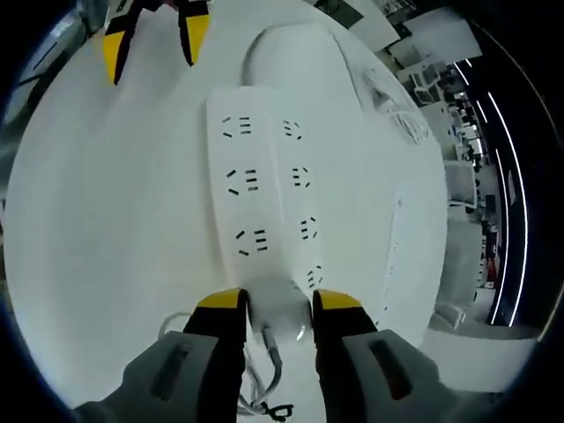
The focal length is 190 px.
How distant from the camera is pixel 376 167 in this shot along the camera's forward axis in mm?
262

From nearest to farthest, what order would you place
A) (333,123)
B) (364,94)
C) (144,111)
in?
1. (144,111)
2. (333,123)
3. (364,94)

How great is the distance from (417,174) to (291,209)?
410 mm

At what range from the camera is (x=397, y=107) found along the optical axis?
11.23 inches

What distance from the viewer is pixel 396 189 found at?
293 mm

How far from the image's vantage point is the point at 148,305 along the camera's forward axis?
0.11 m

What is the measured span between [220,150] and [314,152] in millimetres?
109

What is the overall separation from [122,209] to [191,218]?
0.200 feet

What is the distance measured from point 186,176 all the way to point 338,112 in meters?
0.21

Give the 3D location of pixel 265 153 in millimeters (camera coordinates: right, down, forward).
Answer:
(-12, -44, 140)

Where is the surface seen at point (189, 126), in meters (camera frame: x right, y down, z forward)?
(-0.080, -0.073, 0.136)

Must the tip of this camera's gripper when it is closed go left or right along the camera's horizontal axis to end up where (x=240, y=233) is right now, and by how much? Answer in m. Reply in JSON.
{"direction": "left", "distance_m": 0.040}

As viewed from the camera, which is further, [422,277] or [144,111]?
[422,277]

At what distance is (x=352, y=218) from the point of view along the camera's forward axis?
0.736 feet

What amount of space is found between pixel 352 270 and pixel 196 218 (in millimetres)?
196

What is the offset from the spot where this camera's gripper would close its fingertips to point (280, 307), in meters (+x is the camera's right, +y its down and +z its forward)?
(-0.011, 0.001, -0.029)

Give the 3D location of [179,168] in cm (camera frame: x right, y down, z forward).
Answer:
(-8.2, -3.4, 13.2)

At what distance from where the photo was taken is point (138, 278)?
110 millimetres

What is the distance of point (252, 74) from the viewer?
16.6 centimetres

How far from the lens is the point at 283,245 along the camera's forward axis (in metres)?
0.14

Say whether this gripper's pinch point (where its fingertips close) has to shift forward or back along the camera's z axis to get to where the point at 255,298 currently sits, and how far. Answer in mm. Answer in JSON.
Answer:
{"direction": "back", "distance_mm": 27}

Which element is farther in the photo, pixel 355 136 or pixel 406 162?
pixel 406 162

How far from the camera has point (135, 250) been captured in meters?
0.11

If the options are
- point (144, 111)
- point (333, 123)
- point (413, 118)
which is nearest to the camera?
point (144, 111)

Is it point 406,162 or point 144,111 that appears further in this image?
point 406,162

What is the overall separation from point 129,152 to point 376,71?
1.601 feet

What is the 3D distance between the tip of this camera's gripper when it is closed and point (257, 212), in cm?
6.1
